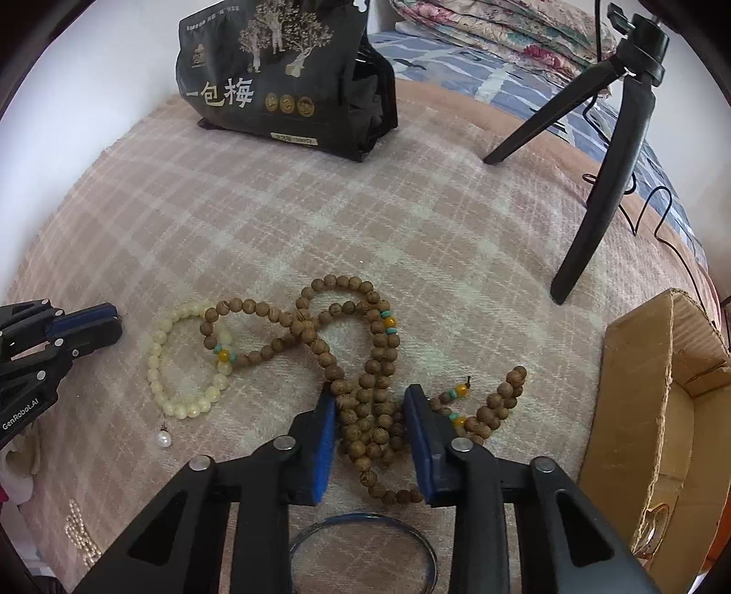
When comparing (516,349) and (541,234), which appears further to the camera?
(541,234)

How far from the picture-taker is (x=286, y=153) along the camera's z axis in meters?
0.191

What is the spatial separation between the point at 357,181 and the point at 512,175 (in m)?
0.133

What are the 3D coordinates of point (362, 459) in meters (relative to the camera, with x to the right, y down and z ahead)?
(-0.002, 0.058, 0.104)

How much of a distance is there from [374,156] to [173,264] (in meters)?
0.163

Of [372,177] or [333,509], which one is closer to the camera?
[333,509]

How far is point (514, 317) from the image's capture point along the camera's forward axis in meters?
0.141

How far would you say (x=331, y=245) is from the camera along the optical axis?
0.505 feet

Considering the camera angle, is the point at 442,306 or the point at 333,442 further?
the point at 442,306

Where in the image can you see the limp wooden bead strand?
[366, 411]

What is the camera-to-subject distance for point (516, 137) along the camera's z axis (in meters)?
0.167

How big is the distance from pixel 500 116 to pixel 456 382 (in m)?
0.316

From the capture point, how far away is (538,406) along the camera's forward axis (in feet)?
0.394

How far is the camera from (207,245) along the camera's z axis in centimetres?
15.3

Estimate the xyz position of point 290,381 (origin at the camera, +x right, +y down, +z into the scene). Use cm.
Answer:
(-3.5, 2.9, 12.4)

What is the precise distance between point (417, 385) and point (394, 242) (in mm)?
83

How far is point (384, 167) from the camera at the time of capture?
0.607 feet

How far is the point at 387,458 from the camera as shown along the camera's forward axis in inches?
4.23
